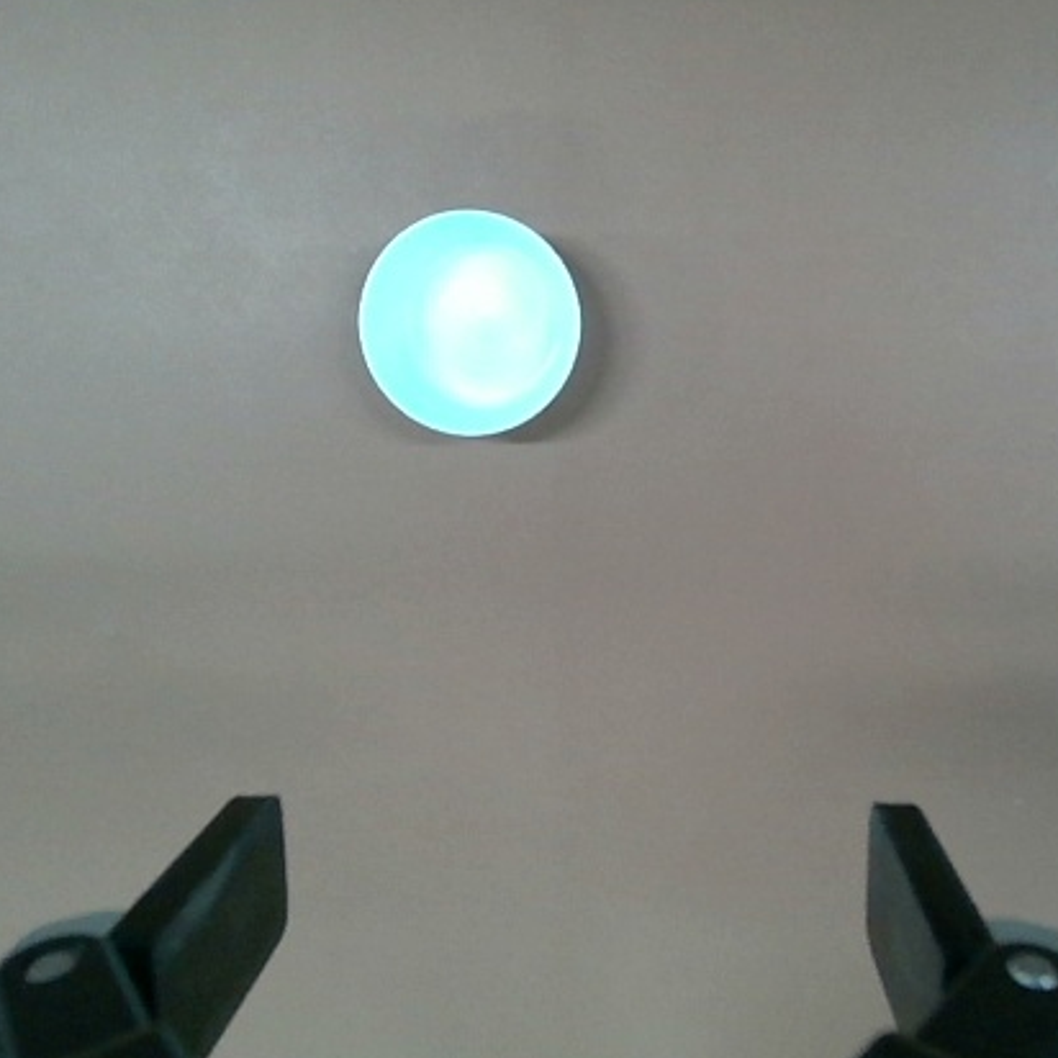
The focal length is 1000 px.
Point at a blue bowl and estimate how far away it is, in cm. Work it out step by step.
Location: (471, 322)
Opposite edges: (358, 324), (584, 324)
Apparent span = 584 - 358 = 226 px
Physical span: about 12.4 cm
Distance from the camera = focal length * physical span / apparent span = 1000 * 12.4 / 226 = 54.9 cm
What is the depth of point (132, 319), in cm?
58.2
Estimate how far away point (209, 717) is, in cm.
60.8
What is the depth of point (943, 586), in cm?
57.7
